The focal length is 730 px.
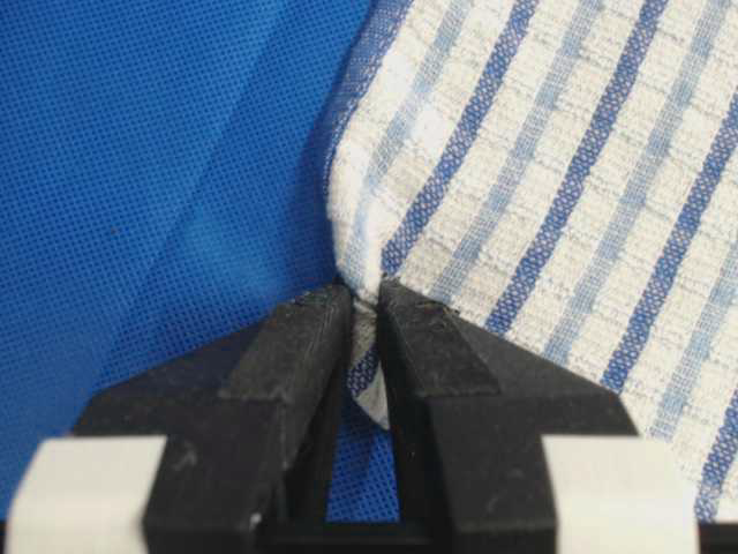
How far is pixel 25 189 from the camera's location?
15.5 centimetres

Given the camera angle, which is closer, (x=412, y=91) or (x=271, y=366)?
(x=271, y=366)

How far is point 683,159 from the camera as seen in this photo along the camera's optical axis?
16.0cm

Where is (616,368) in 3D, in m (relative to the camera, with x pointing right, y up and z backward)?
(0.055, -0.020, -0.155)

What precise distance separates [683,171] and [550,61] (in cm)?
3.7

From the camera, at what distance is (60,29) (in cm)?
15.5

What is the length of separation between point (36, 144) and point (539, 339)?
11.4 centimetres

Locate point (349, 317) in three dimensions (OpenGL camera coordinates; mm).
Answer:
(-1, -9, -146)

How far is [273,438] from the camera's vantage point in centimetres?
8.2

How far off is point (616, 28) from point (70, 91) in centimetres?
11.9

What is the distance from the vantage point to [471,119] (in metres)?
0.159

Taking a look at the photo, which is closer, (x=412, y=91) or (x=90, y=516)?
(x=90, y=516)

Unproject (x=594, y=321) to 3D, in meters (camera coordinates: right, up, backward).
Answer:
(0.051, -0.011, -0.156)

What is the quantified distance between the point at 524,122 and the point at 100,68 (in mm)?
91

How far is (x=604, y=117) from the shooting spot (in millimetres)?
160

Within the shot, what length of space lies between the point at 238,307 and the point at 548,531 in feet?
0.329

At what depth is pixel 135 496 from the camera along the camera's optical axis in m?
0.072

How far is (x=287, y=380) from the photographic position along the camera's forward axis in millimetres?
95

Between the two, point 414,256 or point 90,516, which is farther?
point 414,256

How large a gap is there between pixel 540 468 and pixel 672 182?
0.106m

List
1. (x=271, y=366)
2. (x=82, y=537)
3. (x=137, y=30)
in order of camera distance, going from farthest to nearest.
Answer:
(x=137, y=30)
(x=271, y=366)
(x=82, y=537)

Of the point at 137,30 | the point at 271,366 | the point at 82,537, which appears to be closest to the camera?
the point at 82,537

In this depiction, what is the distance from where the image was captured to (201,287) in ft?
0.519
